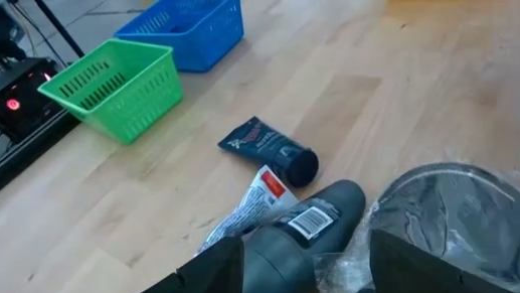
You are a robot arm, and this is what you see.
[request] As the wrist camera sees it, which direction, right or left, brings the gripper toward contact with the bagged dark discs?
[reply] right
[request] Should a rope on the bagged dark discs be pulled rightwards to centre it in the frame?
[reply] no
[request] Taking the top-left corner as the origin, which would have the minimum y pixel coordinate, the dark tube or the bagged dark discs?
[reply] the dark tube
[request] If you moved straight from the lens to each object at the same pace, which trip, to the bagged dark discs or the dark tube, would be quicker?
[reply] the bagged dark discs
